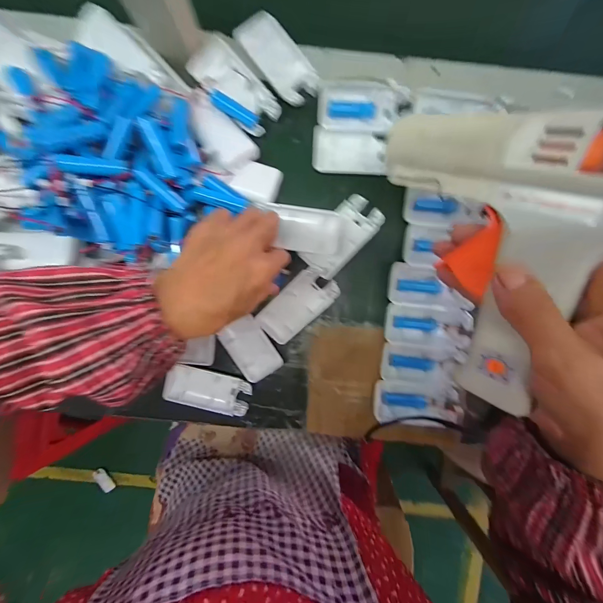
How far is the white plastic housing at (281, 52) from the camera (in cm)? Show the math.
Endpoints: (252, 15), (314, 96)
True size ≈ 10.7 cm
Size in the image = sqrt((314 - 252)^2 + (96 - 15)^2) = 102 px
Focal length ≈ 280 px
Depth = focal length * true size / size in the image = 280 * 10.7 / 102 = 29.4 cm
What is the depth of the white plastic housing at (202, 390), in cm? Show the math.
Endpoints: (163, 383), (248, 404)
True size ≈ 10.2 cm
Size in the image = sqrt((248 - 163)^2 + (404 - 383)^2) = 88 px
Depth = focal length * true size / size in the image = 280 * 10.2 / 88 = 32.5 cm
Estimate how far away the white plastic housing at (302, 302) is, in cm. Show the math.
Endpoints: (272, 338), (333, 280)
True size ≈ 9.3 cm
Size in the image = sqrt((333 - 272)^2 + (338 - 280)^2) = 84 px
Depth = focal length * true size / size in the image = 280 * 9.3 / 84 = 31.0 cm
